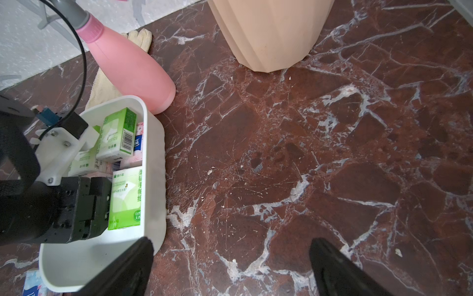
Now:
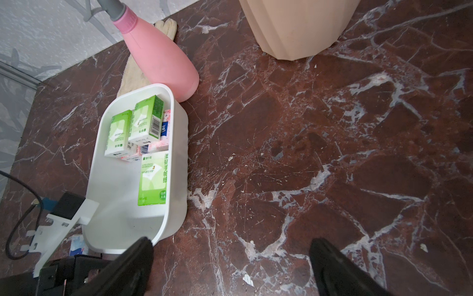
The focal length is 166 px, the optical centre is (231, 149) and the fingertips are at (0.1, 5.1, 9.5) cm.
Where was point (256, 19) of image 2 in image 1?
[230, 32]
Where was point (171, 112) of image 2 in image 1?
[144, 125]
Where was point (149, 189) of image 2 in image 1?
[121, 210]
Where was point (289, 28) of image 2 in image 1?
[263, 42]
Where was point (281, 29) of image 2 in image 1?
[255, 42]
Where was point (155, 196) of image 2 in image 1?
[128, 217]
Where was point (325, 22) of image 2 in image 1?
[296, 37]
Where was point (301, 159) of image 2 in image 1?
[280, 170]
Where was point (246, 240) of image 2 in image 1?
[228, 259]
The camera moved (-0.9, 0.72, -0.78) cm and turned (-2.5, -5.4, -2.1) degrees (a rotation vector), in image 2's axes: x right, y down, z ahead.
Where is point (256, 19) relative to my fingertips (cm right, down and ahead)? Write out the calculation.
In image 1: (230, 32)
Lens distortion: small
Corrected for the turn = (230, 32) rotated by (2.5, 5.4, 2.1) degrees = (251, 20)
Disparity in x = 251 − 256 = -5 px, too small to triangulate
Estimated depth ≈ 23.1 cm
Right of the camera ≈ 3.5 cm
Down from the camera ≈ -16.8 cm
From the fingertips = (right, down, depth) − fingertips = (3.5, -16.8, 23.1) − (0.1, 5.1, 9.5) = (3.4, -21.9, 13.6) cm
Between the fingers? no
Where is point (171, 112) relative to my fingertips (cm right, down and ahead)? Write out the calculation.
In image 1: (144, 125)
Lens distortion: small
Corrected for the turn = (144, 125) rotated by (2.5, 5.4, 2.1) degrees = (164, 116)
Disparity in x = 164 − 171 = -7 px, too small to triangulate
Estimated depth ≈ 26.1 cm
Right of the camera ≈ -9.4 cm
Down from the camera ≈ -5.4 cm
From the fingertips = (right, down, depth) − fingertips = (-9.4, -5.4, 26.1) − (0.1, 5.1, 9.5) = (-9.5, -10.5, 16.6) cm
Between the fingers? no
